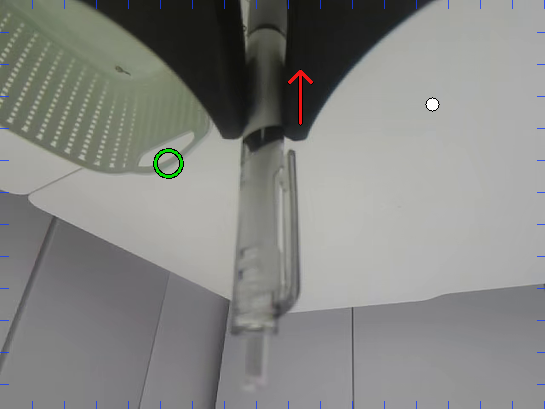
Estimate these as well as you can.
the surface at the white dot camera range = 0.374 meters
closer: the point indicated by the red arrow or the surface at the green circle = The point indicated by the red arrow
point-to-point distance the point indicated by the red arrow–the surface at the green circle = 0.255 meters
